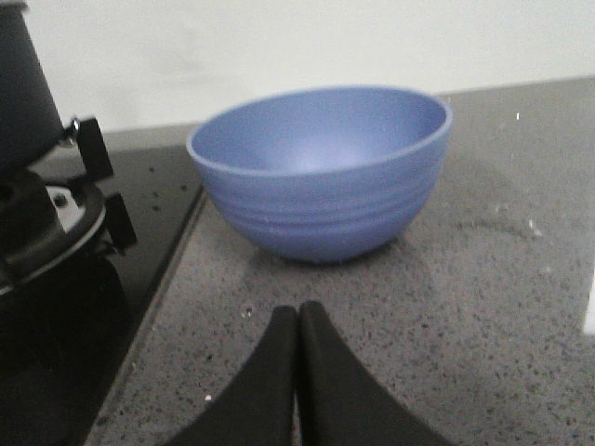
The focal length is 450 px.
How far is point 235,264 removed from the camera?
28.1cm

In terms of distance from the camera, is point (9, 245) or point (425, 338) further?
point (9, 245)

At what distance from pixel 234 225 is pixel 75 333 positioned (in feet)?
0.314

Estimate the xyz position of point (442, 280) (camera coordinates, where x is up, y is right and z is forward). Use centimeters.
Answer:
(-3.6, 7.5, 24.3)

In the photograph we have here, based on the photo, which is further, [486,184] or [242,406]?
[486,184]

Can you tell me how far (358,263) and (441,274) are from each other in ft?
0.151

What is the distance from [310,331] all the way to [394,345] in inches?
4.84

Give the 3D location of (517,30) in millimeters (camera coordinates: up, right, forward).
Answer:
(215, 254, 540)

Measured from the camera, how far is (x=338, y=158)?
1.099 ft

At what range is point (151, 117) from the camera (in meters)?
0.571

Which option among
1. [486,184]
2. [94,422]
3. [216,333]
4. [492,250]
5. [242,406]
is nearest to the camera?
[242,406]

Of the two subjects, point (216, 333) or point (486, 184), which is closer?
point (216, 333)

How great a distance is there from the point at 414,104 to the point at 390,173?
11.4cm

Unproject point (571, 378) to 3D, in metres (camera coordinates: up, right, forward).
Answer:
(-0.065, 0.106, 0.181)

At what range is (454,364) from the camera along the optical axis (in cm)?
19.3

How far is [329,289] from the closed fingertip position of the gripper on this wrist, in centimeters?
13.1

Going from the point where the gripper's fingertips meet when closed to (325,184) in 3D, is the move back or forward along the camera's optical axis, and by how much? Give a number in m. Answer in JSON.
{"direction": "forward", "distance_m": 0.079}

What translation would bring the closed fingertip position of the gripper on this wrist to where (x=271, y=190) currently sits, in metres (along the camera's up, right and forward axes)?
(0.042, -0.014, 0.087)

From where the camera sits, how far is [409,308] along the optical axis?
0.226 meters

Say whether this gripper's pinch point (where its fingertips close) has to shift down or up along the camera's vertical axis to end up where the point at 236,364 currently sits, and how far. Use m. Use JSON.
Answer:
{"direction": "down", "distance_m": 0.037}

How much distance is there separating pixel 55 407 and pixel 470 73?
0.545m

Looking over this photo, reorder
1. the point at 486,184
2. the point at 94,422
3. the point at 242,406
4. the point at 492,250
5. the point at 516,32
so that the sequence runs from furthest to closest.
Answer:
1. the point at 516,32
2. the point at 486,184
3. the point at 492,250
4. the point at 94,422
5. the point at 242,406

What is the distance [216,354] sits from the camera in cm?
21.4

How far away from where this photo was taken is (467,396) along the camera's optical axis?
7.06 inches

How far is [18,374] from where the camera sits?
0.209 m

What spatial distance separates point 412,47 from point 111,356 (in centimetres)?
47.7

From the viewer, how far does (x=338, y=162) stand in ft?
1.100
